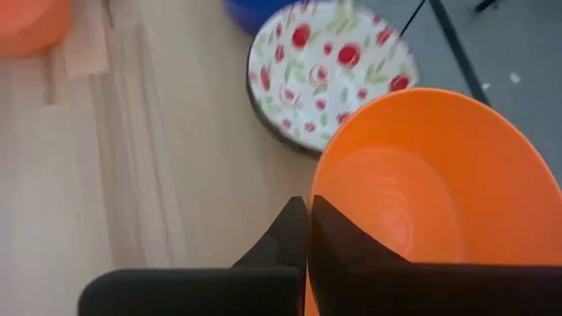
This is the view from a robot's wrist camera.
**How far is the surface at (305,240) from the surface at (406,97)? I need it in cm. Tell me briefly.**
The distance from the surface at (305,240) to the surface at (406,97) is 8.6 centimetres.

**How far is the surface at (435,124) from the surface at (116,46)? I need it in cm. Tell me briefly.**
The distance from the surface at (435,124) to the surface at (116,46) is 31.3 centimetres.

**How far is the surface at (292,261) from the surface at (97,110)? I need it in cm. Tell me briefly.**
The distance from the surface at (292,261) to the surface at (97,110) is 29.5 centimetres.

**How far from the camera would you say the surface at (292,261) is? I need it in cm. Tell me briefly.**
Seen from the camera, the surface at (292,261) lies at a depth of 6.0 centimetres.

